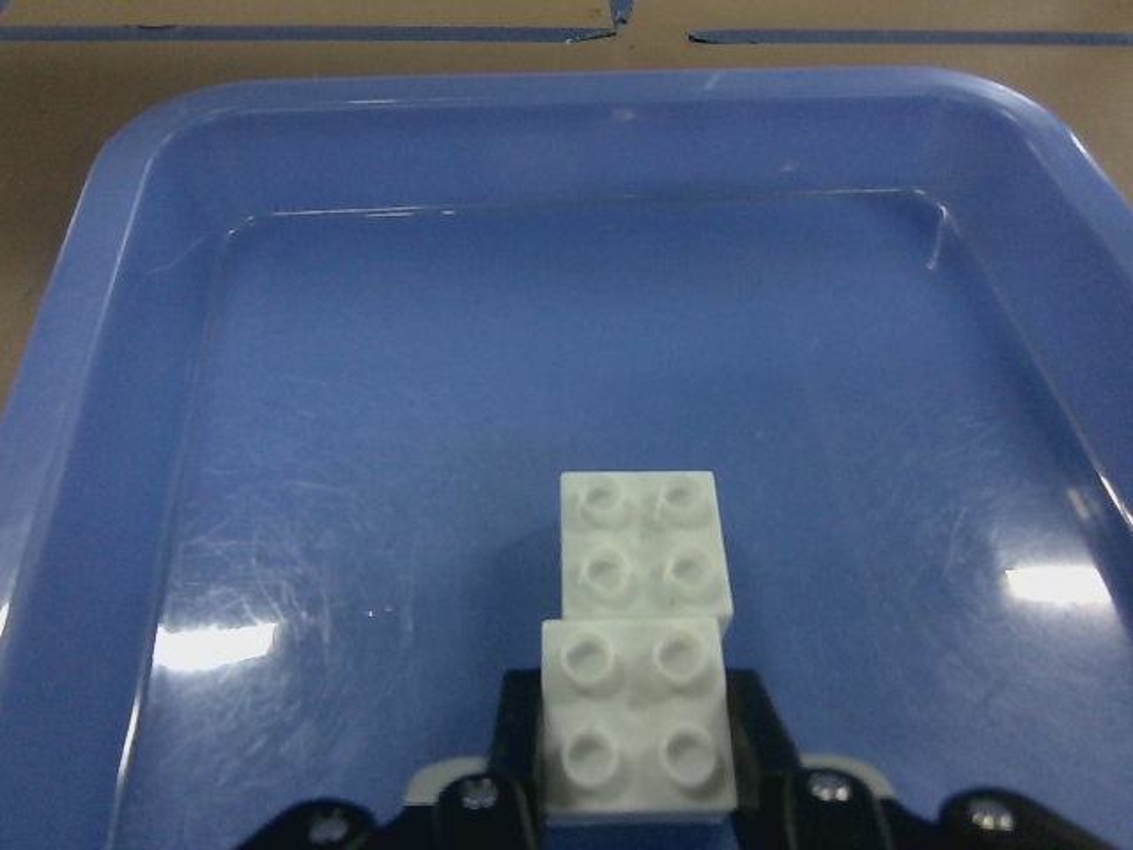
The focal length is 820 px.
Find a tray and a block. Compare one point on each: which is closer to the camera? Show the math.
Tray: pixel (351, 309), depth ~ 22.1 cm
Block: pixel (643, 539), depth ~ 15.8 cm
Depths: 15.8 < 22.1
Closer to the camera: block
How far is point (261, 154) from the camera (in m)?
0.229
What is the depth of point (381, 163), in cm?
23.5
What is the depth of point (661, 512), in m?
0.161
